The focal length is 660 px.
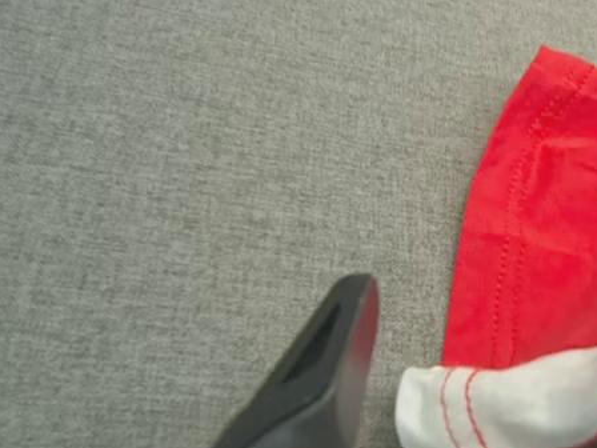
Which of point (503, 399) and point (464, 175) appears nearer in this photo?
point (503, 399)

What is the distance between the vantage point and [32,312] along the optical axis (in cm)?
13.7

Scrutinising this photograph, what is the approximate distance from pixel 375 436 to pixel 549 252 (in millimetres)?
63

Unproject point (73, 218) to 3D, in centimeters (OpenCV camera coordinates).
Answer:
(-4.4, -0.1, 15.0)

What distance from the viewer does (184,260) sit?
14.6 centimetres

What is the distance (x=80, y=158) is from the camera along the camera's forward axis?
15.9cm

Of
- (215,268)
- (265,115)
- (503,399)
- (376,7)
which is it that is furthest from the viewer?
(376,7)

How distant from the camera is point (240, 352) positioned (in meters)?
0.136

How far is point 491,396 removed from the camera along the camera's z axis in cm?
11.7

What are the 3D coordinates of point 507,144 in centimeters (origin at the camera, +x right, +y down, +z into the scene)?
(5.4, -2.2, 16.8)

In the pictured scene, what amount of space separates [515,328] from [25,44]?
13.3 cm

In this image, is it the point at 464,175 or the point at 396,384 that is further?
the point at 464,175

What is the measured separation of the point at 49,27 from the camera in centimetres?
18.1

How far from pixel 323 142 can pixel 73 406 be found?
0.081 metres

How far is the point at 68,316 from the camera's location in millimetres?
138

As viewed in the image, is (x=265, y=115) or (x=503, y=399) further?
(x=265, y=115)

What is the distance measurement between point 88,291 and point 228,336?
0.028m

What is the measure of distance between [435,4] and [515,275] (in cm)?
10.5

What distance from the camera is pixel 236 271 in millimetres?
146

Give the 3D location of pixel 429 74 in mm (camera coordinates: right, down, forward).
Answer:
(38, -44, 190)

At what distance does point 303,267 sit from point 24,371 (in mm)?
54

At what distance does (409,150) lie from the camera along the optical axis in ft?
0.563

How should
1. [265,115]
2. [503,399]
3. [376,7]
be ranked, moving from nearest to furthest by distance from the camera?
1. [503,399]
2. [265,115]
3. [376,7]
